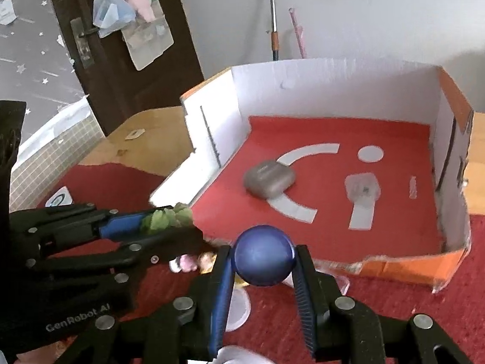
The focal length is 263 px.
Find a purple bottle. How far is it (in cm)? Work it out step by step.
Location: (263, 255)
Endpoints: (233, 255), (294, 255)
Size in pixels = 294 - 233 = 61 px
Actual size ≈ 2.6 cm
Depth = focal length × actual size / size in pixels = 263 × 2.6 / 61 = 11.2 cm
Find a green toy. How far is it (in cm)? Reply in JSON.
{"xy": [166, 219], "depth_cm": 16.4}
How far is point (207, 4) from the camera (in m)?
1.262
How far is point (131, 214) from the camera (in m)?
0.166
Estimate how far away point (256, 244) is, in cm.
10.9
